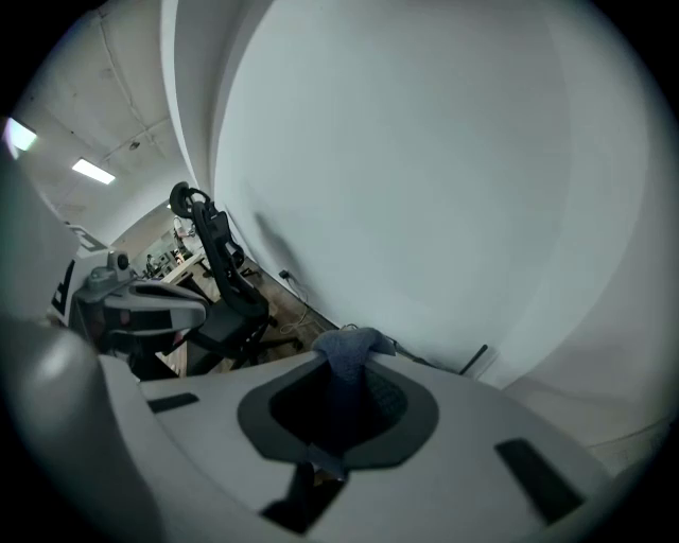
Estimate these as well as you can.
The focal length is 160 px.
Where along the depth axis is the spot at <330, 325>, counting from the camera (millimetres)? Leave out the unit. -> 1118
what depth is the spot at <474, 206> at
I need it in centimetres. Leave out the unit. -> 16.0
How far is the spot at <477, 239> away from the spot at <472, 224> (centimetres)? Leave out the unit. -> 2.4
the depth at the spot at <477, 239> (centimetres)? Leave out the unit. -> 18.1
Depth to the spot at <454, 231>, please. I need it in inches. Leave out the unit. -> 8.0
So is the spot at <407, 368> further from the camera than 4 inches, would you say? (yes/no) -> no
